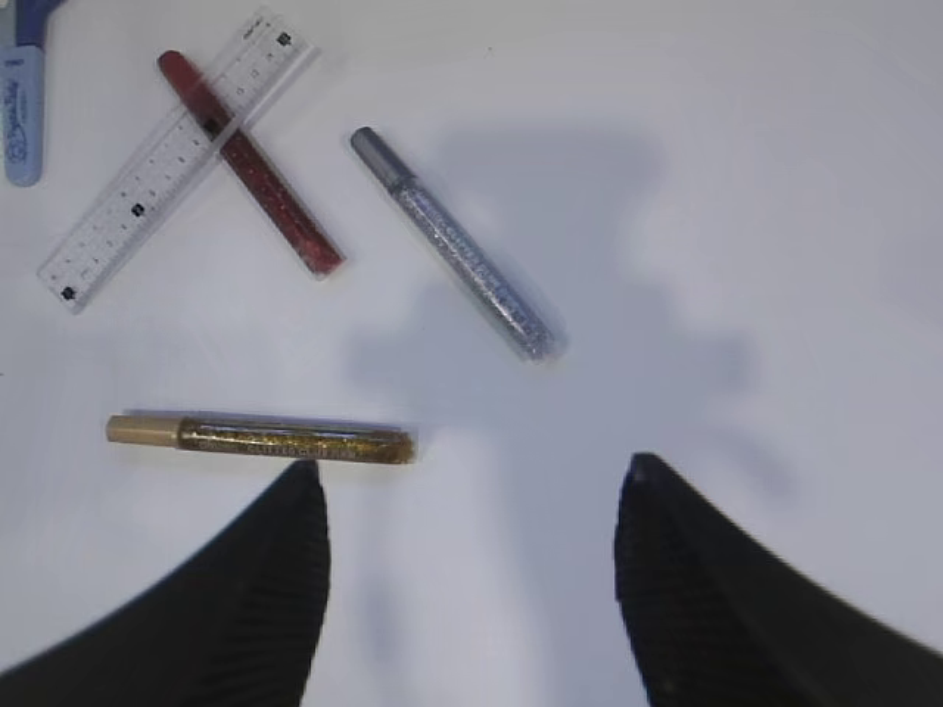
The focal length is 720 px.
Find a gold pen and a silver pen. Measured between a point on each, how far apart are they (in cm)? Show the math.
Gold pen: pixel (260, 438), depth ≈ 29.9 cm
Silver pen: pixel (458, 245), depth ≈ 30.5 cm
Gap across the image ≈ 11.5 cm
Depth gap = 30.5 - 29.9 = 0.6 cm
Total distance = √(gap across the image² + depth gap²) = √(11.5² + 0.6²) = 11.5 cm
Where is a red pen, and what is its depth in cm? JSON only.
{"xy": [251, 164], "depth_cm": 32.0}
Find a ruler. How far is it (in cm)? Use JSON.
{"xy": [177, 155], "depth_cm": 32.7}
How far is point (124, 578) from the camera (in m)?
0.307
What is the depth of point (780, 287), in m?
0.301
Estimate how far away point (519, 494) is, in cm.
29.8
